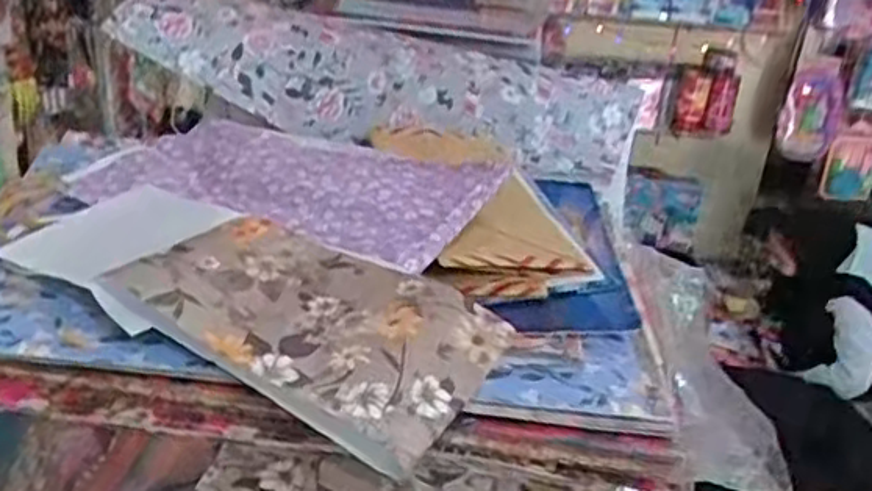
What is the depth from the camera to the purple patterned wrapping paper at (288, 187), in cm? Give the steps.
Edge pixels: (101, 167), (464, 226)
Physical span across the view ≈ 28.8 cm
Apparent span = sqrt((464 - 101)^2 + (226 - 167)^2) = 368 px
Focal length ≈ 880 px
Depth = focal length * physical span / apparent span = 880 * 28.8 / 368 = 68.9 cm
